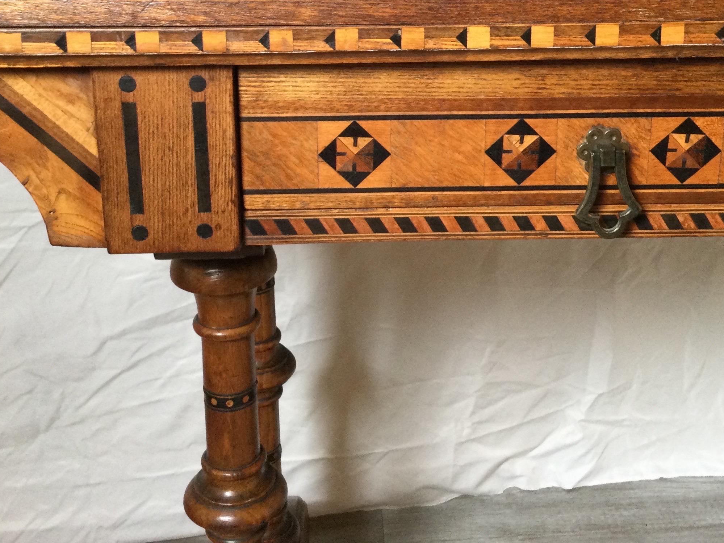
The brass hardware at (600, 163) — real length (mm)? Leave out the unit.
74

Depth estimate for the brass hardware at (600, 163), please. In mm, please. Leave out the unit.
1062

